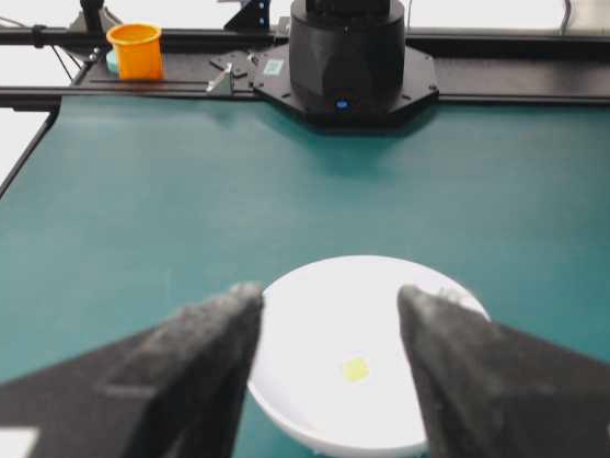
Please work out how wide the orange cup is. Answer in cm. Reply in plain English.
Edge to edge, the orange cup spans 6.0 cm.
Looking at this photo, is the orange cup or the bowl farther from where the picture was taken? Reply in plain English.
Between the bowl and the orange cup, the one that lies farther from the camera is the orange cup.
